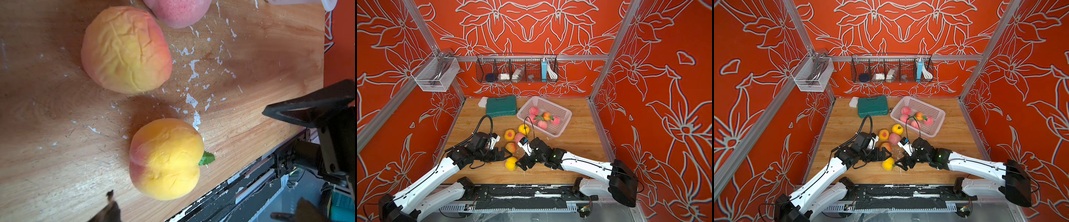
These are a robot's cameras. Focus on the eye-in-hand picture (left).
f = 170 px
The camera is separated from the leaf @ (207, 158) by 19.4 centimeters.
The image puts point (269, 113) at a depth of 18.2 centimeters.
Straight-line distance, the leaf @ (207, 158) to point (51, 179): 15.1 centimeters.
